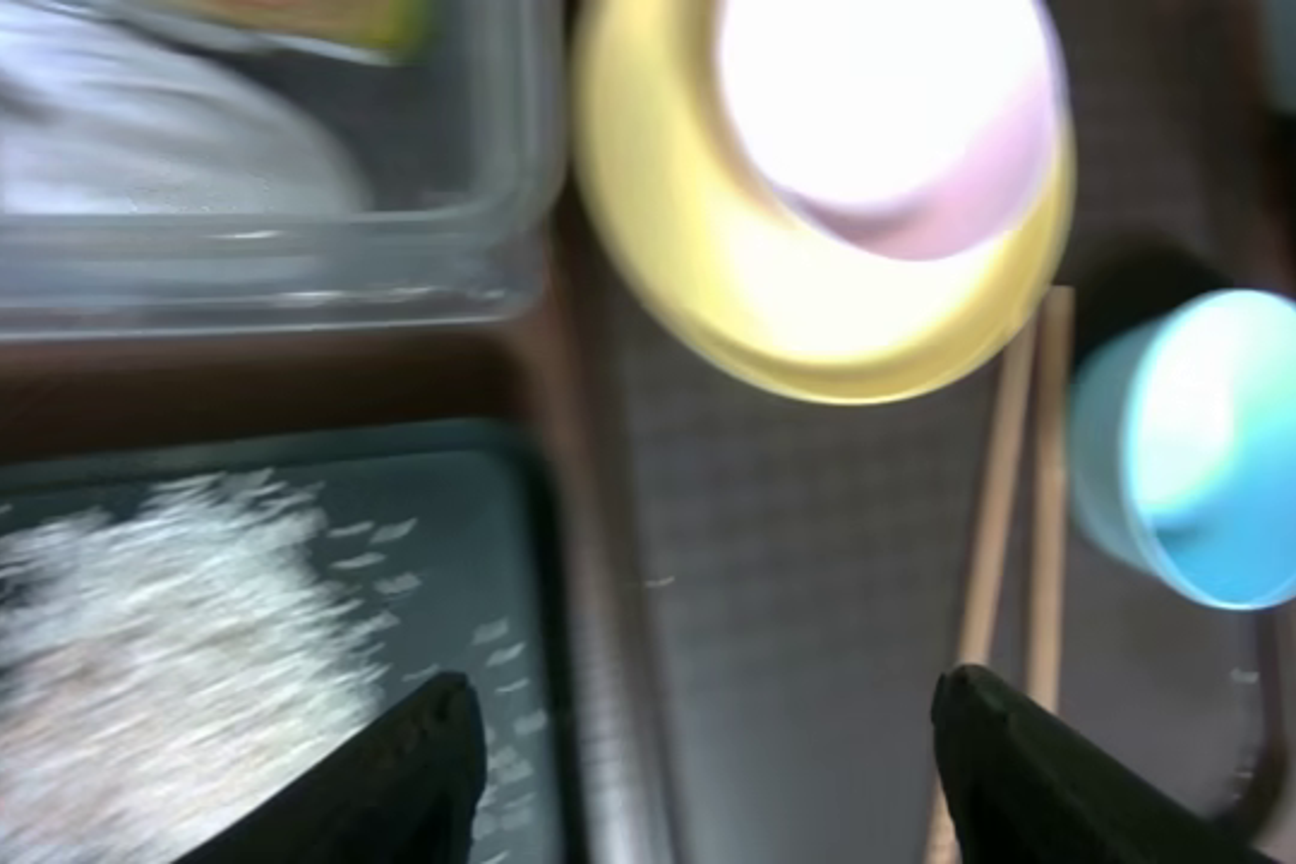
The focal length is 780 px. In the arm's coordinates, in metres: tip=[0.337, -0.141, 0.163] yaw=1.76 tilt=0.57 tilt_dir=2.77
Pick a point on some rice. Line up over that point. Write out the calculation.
Rice: pixel (181, 646)
Going straight down, the gripper lands at: (531, 546)
Error right in the image ≈ -0.099 m
Error up in the image ≈ -0.027 m
Image right, in the arm's axes = (cos(yaw), sin(yaw)) = (cos(1.76), sin(1.76)) = (-0.188, 0.982)
Image up, in the arm's axes = (-sin(yaw), cos(yaw)) = (-0.982, -0.188)
Move = error right * image right + error up * image up = -0.099 * (-0.188, 0.982) + (-0.027) * (-0.982, -0.188) = (0.045, -0.092) m
Goal = tip + move = (0.337, -0.141) + (0.045, -0.092) = (0.382, -0.233) m
Distance to move = sqrt(0.045^2 + (-0.092)^2) = 0.102 m
Already lined up (within 0.02 m)? 0.102 >= 0.02, so no
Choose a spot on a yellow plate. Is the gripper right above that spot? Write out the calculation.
Yellow plate: pixel (843, 325)
Going straight down, the gripper lands at: (531, 546)
Error right in the image ≈ 0.113 m
Error up in the image ≈ 0.079 m
Image right, in the arm's axes = (cos(yaw), sin(yaw)) = (cos(1.76), sin(1.76)) = (-0.188, 0.982)
Image up, in the arm's axes = (-sin(yaw), cos(yaw)) = (-0.982, -0.188)
Move = error right * image right + error up * image up = 0.113 * (-0.188, 0.982) + 0.079 * (-0.982, -0.188) = (-0.099, 0.096) m
Goal = tip + move = (0.337, -0.141) + (-0.099, 0.096) = (0.238, -0.045) m
Distance to move = sqrt((-0.099)^2 + 0.096^2) = 0.138 m
Lined up (within 0.02 m)? 0.138 >= 0.02, so no
